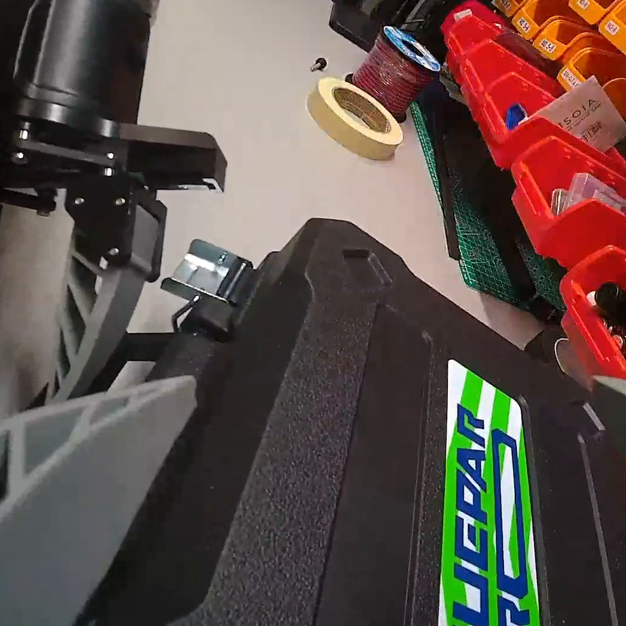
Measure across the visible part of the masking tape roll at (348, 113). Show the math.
True size ≈ 11.1 cm
Opposite edges: (311, 90), (396, 147)
Size in the image = √((396 - 311)² + (147 - 90)²) = 102 px
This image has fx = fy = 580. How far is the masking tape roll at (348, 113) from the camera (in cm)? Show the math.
Distance = focal length · true size / size in the image = 580 · 11.1 / 102 = 63.1 cm
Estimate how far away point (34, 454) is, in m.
0.072
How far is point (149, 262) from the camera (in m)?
0.209
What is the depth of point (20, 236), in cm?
30.3
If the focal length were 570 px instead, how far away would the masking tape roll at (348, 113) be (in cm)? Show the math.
Distance = focal length · true size / size in the image = 570 · 11.1 / 102 = 62.0 cm
